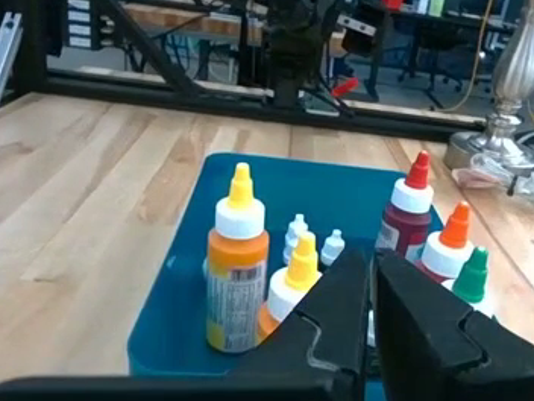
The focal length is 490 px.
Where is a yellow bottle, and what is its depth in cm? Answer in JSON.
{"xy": [237, 237], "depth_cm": 26.9}
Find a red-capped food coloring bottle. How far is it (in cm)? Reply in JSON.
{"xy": [405, 221], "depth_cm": 31.1}
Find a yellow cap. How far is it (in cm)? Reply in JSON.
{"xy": [301, 269], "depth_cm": 21.9}
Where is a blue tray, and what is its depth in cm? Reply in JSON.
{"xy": [339, 193], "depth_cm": 44.8}
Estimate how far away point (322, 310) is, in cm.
7.5
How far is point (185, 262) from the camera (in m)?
0.339
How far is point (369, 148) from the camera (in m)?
0.696
